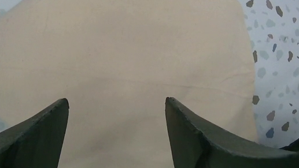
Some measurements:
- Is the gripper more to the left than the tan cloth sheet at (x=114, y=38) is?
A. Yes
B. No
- B.
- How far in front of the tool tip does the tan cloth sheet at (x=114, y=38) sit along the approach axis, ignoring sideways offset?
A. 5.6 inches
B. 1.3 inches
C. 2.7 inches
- A.
